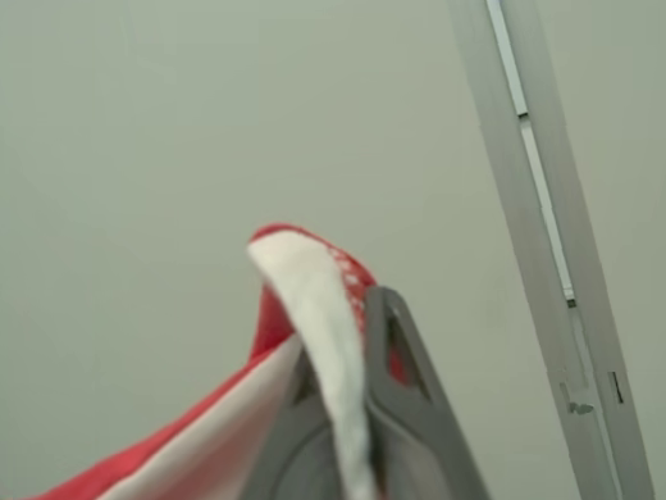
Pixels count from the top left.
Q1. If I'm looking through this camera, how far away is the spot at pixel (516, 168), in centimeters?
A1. 61.7 cm

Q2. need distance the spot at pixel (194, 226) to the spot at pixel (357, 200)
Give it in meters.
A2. 0.211 m

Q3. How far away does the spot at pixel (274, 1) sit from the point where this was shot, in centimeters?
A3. 65.3 cm

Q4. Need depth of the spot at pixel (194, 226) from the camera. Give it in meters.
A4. 0.756 m

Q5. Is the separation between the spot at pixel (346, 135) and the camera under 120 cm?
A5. Yep

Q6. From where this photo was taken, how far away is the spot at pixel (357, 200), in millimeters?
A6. 672 mm

